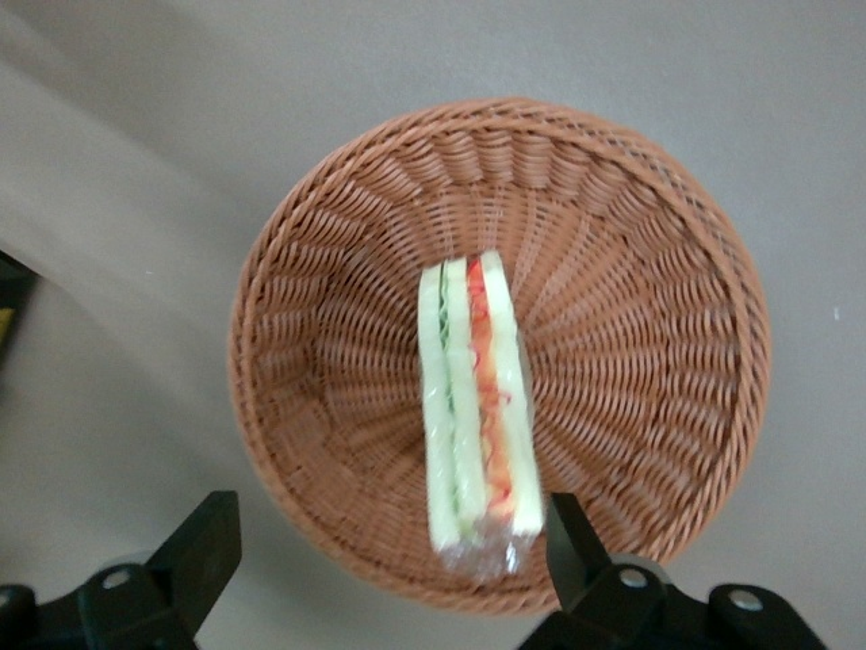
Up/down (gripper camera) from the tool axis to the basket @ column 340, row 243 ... Up
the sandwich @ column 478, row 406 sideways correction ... Right 3.2 cm
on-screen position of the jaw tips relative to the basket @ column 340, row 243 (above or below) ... Below
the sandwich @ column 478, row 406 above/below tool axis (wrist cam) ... Up 0.4 cm
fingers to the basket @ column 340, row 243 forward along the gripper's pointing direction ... 16.2 cm
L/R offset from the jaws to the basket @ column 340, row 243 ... Left 4.4 cm
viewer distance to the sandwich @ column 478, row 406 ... 24.5 cm
